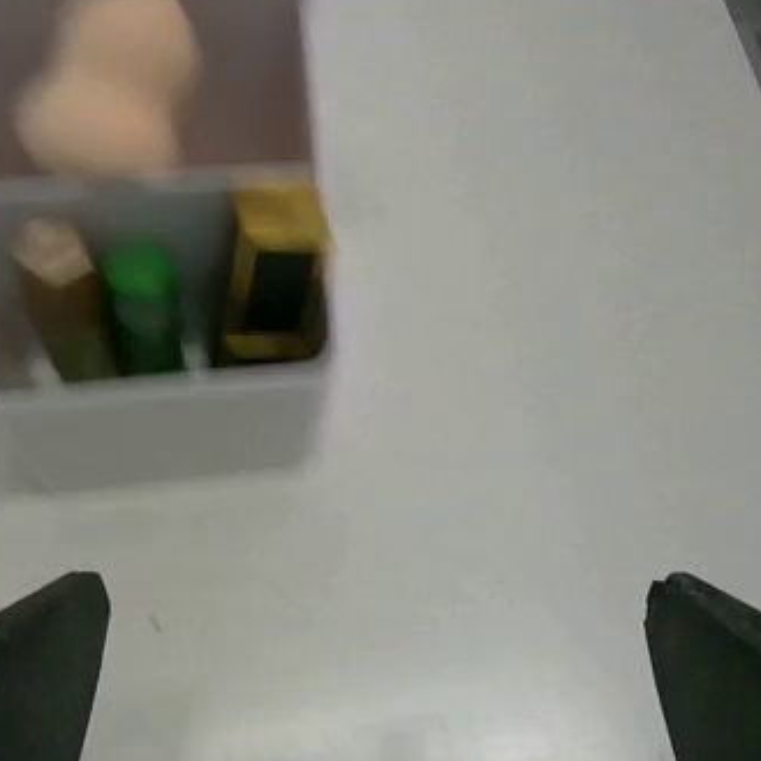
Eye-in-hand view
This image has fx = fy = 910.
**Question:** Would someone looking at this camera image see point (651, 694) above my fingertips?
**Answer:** No

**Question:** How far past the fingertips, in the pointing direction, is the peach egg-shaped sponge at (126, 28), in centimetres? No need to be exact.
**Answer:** 14 centimetres

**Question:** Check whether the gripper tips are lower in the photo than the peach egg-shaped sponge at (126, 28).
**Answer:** Yes

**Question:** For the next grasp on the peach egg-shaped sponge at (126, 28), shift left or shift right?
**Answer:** Left

